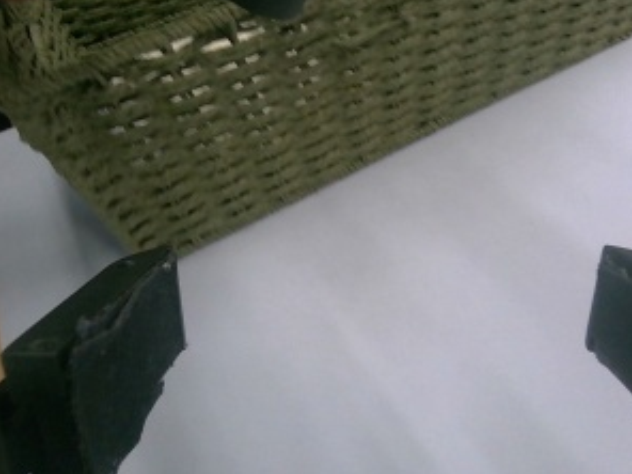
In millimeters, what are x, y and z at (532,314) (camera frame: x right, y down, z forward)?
(104, 37, 215)

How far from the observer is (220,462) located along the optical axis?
199mm

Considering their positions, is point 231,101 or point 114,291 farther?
point 231,101

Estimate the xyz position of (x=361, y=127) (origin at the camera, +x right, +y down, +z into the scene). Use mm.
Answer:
(26, -61, 256)

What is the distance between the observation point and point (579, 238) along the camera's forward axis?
236mm

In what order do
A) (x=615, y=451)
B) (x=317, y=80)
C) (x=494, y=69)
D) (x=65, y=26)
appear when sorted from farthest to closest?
(x=65, y=26)
(x=494, y=69)
(x=317, y=80)
(x=615, y=451)

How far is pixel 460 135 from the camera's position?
0.949 ft

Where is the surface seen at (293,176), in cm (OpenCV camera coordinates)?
(-1.2, -3.3, 25.7)

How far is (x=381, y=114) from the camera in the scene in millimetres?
258

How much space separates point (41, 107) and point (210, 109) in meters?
0.062

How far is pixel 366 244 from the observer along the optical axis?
0.829 feet

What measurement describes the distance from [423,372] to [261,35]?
0.529 feet

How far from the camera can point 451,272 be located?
235mm

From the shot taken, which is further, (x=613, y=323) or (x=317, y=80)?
(x=317, y=80)

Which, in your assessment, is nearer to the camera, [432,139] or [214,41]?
[214,41]

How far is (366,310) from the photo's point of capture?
9.05 inches

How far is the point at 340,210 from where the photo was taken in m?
0.268

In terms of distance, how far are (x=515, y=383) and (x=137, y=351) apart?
175mm

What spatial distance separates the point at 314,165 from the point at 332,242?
1.72 inches

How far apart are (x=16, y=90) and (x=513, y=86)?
27.2 centimetres

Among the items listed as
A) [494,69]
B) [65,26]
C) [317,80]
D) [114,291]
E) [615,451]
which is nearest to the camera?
[114,291]

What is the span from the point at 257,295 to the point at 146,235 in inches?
2.50

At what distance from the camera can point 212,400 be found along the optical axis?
8.49 inches
